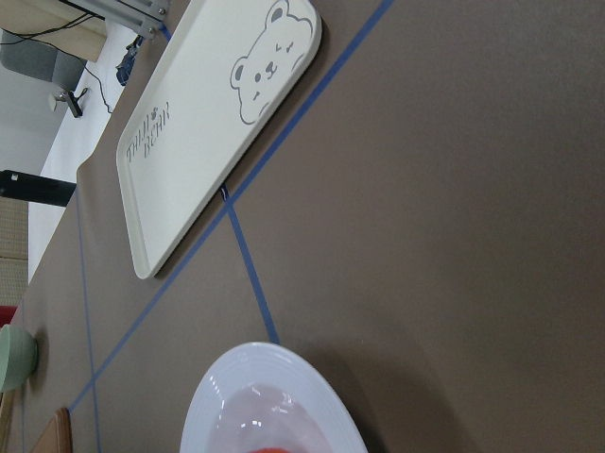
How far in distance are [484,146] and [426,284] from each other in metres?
0.09

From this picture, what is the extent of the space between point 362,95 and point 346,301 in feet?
0.50

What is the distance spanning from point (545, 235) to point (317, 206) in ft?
0.56

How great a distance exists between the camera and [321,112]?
360 mm

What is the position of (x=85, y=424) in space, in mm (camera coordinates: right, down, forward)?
(-321, 294, 642)

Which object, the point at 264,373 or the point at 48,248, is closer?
the point at 264,373

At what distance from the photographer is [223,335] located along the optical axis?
1.364 ft

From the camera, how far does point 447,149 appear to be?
0.27 metres

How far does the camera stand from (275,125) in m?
0.40

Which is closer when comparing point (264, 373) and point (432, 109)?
point (432, 109)

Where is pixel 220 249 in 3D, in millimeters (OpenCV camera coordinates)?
(-84, 25, 441)

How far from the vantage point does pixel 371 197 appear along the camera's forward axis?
309mm

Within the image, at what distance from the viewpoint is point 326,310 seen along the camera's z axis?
1.060 ft

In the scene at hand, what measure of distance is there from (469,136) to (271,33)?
25.1 centimetres

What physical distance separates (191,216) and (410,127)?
0.27 meters

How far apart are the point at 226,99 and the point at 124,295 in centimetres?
31.4

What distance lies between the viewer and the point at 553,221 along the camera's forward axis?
0.723ft

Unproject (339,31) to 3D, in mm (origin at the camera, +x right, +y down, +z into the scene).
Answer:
(30, -159, 358)

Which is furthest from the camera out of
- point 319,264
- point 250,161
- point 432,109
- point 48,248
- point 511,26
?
point 48,248

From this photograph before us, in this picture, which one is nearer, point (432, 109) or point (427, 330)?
point (427, 330)

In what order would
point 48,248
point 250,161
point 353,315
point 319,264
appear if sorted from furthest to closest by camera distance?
point 48,248
point 250,161
point 319,264
point 353,315

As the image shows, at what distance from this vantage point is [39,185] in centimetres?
113.2

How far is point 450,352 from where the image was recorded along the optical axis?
25.0 centimetres
